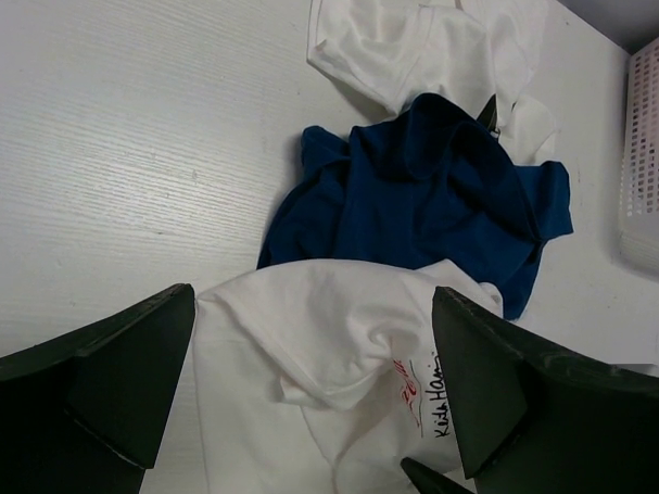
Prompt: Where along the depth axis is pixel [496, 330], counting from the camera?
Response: Approximately 0.100 meters

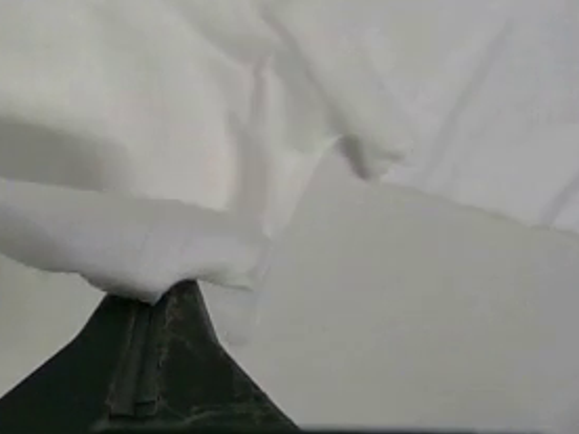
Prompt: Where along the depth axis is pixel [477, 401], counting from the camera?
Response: Approximately 0.422 meters

